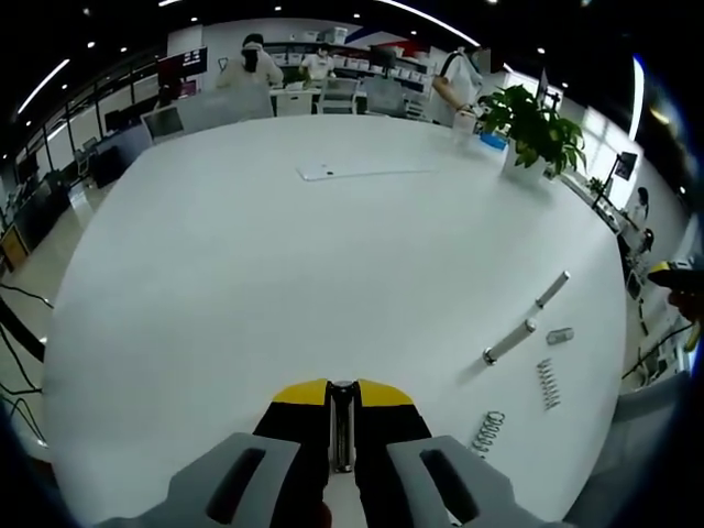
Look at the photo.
Comparing the point at [239, 386] with the point at [378, 288], the object at greater depth is the point at [378, 288].
Looking through the camera, the point at [315, 131] is about 0.565 m away.
The point at [479, 172] lies at roughly 0.517 m from the camera.
Measured from the camera, the closer of the point at [150, 260] and the point at [461, 438] is the point at [461, 438].
